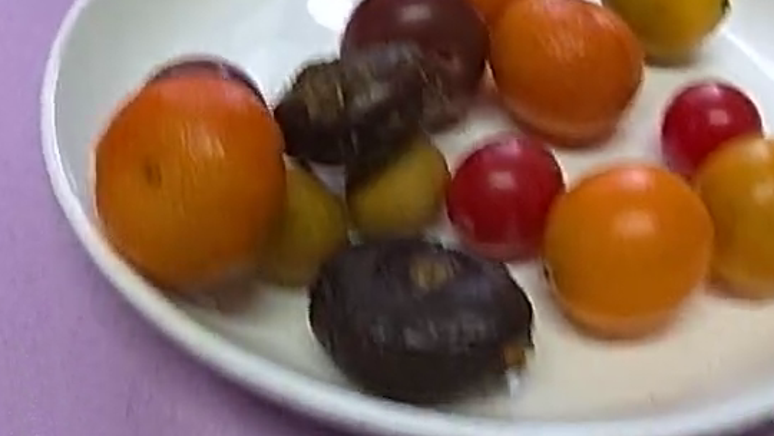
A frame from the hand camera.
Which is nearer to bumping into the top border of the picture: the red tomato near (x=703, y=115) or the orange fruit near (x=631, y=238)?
The red tomato.
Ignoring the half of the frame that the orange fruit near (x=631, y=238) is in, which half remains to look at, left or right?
Left.
